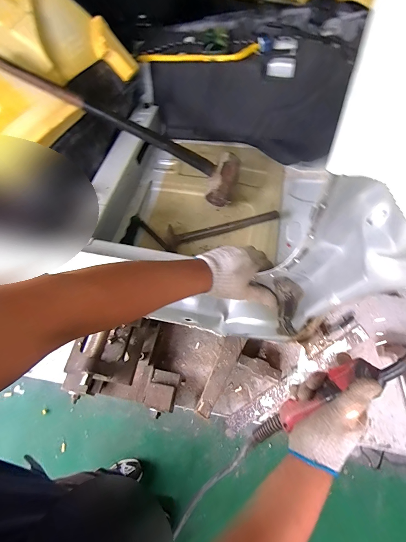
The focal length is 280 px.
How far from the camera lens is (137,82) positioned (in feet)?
2.744

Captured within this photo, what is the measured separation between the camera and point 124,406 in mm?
1385

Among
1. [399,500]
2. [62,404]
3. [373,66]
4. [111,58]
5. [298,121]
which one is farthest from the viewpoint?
[62,404]

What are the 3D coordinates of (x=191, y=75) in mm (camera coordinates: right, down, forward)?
(-33, -593, 826)

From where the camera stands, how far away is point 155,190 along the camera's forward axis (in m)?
0.832

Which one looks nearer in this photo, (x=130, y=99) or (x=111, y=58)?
(x=111, y=58)

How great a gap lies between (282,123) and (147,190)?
0.453 metres

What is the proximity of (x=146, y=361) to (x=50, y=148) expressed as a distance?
0.647 meters

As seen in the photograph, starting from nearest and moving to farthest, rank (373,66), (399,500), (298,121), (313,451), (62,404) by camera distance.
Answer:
(373,66) → (313,451) → (298,121) → (399,500) → (62,404)

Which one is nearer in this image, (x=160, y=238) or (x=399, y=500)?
(x=160, y=238)

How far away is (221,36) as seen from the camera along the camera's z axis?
0.789 meters

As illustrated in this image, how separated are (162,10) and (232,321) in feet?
4.304

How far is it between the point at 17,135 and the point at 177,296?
1.815 feet

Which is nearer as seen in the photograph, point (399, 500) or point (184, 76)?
point (184, 76)

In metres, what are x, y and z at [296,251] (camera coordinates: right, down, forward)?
(0.134, -0.028, 0.393)

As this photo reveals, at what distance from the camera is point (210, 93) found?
0.841 m

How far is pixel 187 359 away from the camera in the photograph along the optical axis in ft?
3.097

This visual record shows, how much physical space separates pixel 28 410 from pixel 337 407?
1.497 meters

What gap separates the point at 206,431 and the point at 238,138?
4.014ft

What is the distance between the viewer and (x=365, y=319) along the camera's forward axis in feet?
3.259

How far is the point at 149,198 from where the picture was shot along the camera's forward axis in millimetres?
821

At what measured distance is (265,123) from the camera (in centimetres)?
83.6

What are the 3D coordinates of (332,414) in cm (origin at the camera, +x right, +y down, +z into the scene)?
(17.1, 18.7, 37.0)
